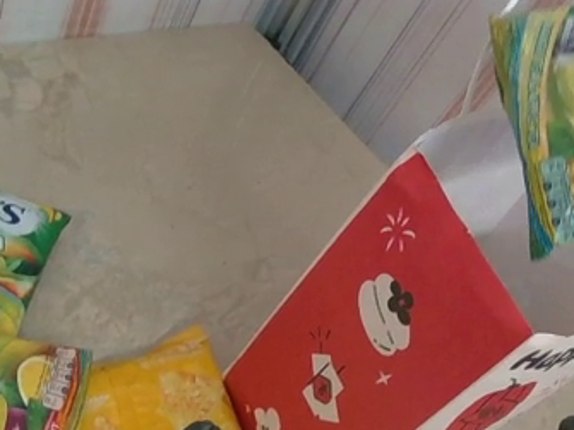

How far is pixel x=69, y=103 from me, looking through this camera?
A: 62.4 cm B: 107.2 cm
A
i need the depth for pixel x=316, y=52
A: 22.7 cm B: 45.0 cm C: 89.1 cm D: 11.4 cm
C
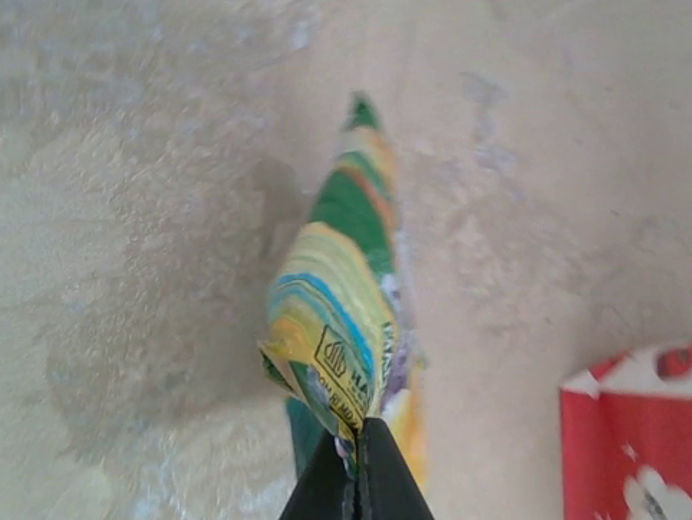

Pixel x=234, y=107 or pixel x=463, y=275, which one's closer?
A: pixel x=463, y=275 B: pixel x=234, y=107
B
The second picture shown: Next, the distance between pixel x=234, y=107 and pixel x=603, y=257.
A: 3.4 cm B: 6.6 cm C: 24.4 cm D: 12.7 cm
C
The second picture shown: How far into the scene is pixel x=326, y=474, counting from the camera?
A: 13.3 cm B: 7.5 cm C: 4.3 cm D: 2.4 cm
B
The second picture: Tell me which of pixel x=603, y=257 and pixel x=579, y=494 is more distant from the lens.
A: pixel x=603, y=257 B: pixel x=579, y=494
A
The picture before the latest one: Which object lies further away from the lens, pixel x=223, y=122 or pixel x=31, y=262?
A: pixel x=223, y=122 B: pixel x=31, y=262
A
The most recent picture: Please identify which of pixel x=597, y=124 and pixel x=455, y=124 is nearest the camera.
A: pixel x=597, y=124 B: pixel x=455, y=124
B
